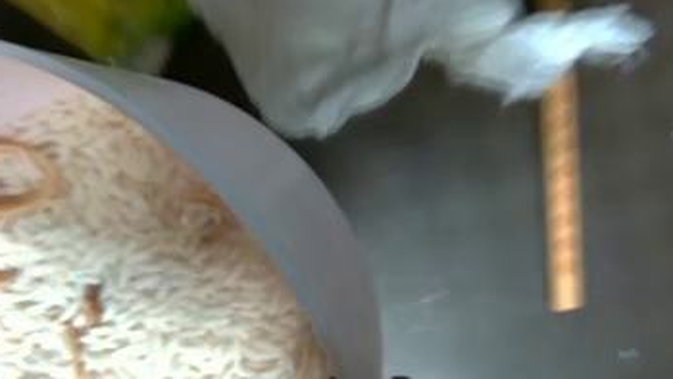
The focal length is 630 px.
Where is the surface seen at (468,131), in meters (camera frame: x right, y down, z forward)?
(0.038, -0.017, 0.179)

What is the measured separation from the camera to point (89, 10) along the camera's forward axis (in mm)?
164

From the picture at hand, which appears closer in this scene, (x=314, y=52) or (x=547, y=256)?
(x=314, y=52)

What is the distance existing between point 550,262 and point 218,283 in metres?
0.103

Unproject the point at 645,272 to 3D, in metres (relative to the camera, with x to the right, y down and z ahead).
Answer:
(0.094, 0.025, 0.185)

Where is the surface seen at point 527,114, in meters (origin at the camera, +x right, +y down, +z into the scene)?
(0.055, -0.022, 0.178)

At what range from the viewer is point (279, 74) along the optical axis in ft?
0.552

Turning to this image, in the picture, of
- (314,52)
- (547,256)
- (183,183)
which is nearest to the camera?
(183,183)

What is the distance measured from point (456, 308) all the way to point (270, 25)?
0.098 meters

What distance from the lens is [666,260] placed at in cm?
18.5

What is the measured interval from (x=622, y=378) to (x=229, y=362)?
12.8 centimetres

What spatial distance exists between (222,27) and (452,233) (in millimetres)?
87

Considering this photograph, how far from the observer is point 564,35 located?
0.149 m

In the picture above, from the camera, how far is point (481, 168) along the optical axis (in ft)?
0.594

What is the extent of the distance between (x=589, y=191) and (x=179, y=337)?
122 millimetres

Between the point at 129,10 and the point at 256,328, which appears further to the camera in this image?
the point at 129,10

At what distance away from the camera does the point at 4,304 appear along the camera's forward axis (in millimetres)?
136

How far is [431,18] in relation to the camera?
151 millimetres

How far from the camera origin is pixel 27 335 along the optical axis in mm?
137

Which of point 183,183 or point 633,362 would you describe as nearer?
point 183,183

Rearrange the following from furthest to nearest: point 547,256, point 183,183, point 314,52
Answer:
point 547,256 → point 314,52 → point 183,183

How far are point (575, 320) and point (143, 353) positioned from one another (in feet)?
0.414

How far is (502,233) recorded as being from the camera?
0.604ft
